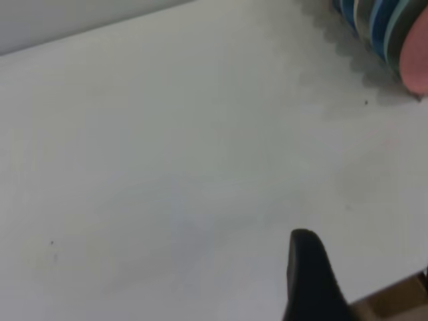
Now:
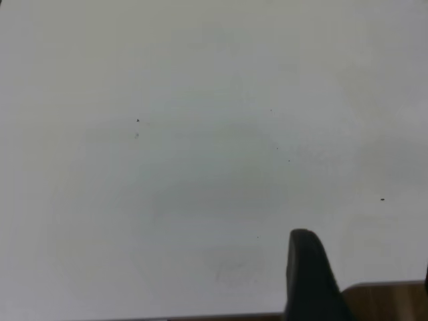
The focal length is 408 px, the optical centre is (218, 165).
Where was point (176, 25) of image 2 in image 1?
[65, 135]
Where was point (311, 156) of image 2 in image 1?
[227, 220]
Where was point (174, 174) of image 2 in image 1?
[105, 284]
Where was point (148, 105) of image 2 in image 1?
[60, 223]
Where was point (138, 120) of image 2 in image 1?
[53, 242]
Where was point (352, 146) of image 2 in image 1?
[259, 199]
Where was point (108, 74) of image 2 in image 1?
[10, 205]
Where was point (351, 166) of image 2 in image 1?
[263, 218]
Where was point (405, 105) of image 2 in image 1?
[290, 148]
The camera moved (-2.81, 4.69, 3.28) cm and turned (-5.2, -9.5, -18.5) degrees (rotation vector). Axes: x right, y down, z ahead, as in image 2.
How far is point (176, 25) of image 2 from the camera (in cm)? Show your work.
Match in image 1: (65, 135)
Lens distortion: small
Corrected for the turn = (65, 135) rotated by (5.2, 9.5, 18.5) degrees = (158, 65)
Parallax in y = 65 - 25 = 40 px
Pixels from centre = 65 - 165 = -100 px
Depth = (focal length · move down - pixels from centre · move ahead) / parallax = (408 · 4.69 - (-100) · 3.28) / 40 = (1913.52 - (-328)) / 40 = 2241.52 / 40 = 56.0 cm
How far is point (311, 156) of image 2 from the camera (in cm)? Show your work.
Match in image 1: (227, 220)
Lens distortion: small
Corrected for the turn = (227, 220) rotated by (5.2, 9.5, 18.5) degrees = (282, 195)
Parallax in y = 195 - 156 = 39 px
Pixels from centre = 195 - 165 = 30 px
Depth = (focal length · move down - pixels from centre · move ahead) / parallax = (408 · 4.69 - 30 · 3.28) / 39 = (1913.52 - 98.4) / 39 = 1815.12 / 39 = 46.5 cm
